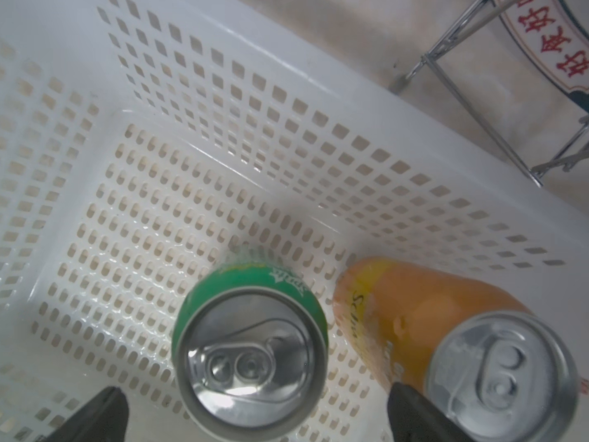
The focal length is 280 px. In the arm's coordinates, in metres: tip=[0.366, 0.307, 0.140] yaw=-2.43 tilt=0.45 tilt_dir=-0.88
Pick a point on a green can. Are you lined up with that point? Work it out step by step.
Green can: pixel (249, 353)
Going straight down, the gripper lands at: (260, 374)
Error right in the image: about -0.005 m
Error up in the image: about 0.008 m
Image right, in the arm's axes = (cos(yaw), sin(yaw)) = (cos(-2.43), sin(-2.43)) = (-0.757, -0.653)
Image up, in the arm's axes = (-sin(yaw), cos(yaw)) = (0.653, -0.757)
Move = error right * image right + error up * image up = -0.005 * (-0.757, -0.653) + 0.008 * (0.653, -0.757) = (0.009, -0.003) m
Target = tip + move = (0.366, 0.307) + (0.009, -0.003) = (0.375, 0.304) m
Distance to move = sqrt(0.009^2 + (-0.003)^2) = 0.009 m
Lined up (within 0.02 m)? 0.009 < 0.02, so yes
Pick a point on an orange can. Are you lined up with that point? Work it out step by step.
Orange can: pixel (400, 305)
Going straight down, the gripper lands at: (260, 374)
Error right in the image: about 0.066 m
Error up in the image: about 0.017 m
Image right, in the arm's axes = (cos(yaw), sin(yaw)) = (cos(-2.43), sin(-2.43)) = (-0.757, -0.653)
Image up, in the arm's axes = (-sin(yaw), cos(yaw)) = (0.653, -0.757)
Move = error right * image right + error up * image up = 0.066 * (-0.757, -0.653) + 0.017 * (0.653, -0.757) = (-0.039, -0.056) m
Target = tip + move = (0.366, 0.307) + (-0.039, -0.056) = (0.327, 0.251) m
Distance to move = sqrt((-0.039)^2 + (-0.056)^2) = 0.068 m
Lined up (within 0.02 m)? 0.068 >= 0.02, so no
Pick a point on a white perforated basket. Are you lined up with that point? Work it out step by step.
White perforated basket: pixel (111, 129)
Going straight down, the gripper lands at: (260, 374)
Error right in the image: about -0.109 m
Error up in the image: about 0.117 m
Image right, in the arm's axes = (cos(yaw), sin(yaw)) = (cos(-2.43), sin(-2.43)) = (-0.757, -0.653)
Image up, in the arm's axes = (-sin(yaw), cos(yaw)) = (0.653, -0.757)
Move = error right * image right + error up * image up = -0.109 * (-0.757, -0.653) + 0.117 * (0.653, -0.757) = (0.159, -0.017) m
Target = tip + move = (0.366, 0.307) + (0.159, -0.017) = (0.525, 0.290) m
Distance to move = sqrt(0.159^2 + (-0.017)^2) = 0.160 m
Lined up (within 0.02 m)? 0.160 >= 0.02, so no
